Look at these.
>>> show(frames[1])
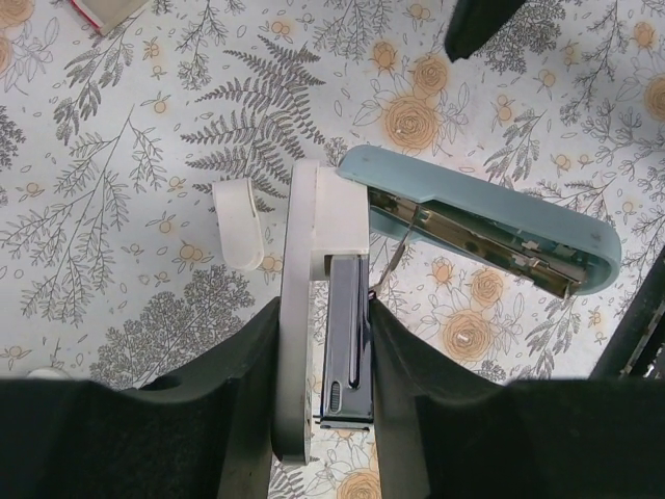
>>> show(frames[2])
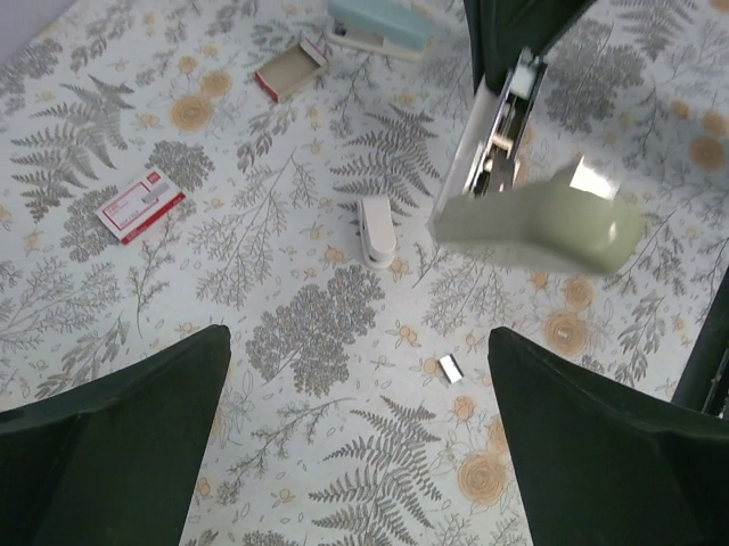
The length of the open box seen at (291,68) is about seven centimetres.
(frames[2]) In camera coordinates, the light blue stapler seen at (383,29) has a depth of forty-three centimetres.
